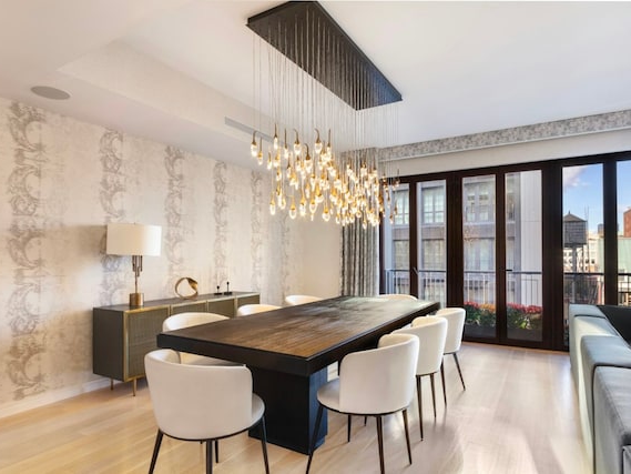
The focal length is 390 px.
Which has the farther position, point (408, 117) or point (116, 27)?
point (408, 117)

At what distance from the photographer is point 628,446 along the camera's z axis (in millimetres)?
1082

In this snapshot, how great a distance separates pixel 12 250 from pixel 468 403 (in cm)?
381

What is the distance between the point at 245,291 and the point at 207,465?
12.1ft

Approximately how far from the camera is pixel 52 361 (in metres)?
3.23

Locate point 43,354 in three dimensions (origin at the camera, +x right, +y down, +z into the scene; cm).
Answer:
(-223, 97, 318)

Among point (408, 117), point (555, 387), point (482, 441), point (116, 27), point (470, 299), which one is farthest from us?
point (470, 299)

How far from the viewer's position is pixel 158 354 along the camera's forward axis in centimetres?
192

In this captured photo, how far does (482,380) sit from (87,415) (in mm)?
3449

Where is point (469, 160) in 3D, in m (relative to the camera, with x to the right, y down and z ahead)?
(2.13, -1.06, 5.51)

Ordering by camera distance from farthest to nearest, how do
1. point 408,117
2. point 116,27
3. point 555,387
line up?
point 408,117, point 555,387, point 116,27

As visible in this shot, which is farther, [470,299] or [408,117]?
[470,299]

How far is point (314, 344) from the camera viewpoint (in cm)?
205

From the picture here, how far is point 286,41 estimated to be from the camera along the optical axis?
112 inches

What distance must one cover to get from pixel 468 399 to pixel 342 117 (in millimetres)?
3145

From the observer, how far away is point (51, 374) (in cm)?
322

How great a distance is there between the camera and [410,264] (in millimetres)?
5892

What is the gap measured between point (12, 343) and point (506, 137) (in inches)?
224

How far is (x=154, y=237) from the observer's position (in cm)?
356

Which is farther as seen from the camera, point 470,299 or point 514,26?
point 470,299

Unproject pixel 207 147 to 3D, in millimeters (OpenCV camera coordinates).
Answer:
(-1212, -1011, 4403)

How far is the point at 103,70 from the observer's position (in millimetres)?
2836

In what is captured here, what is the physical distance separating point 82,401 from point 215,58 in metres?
3.06
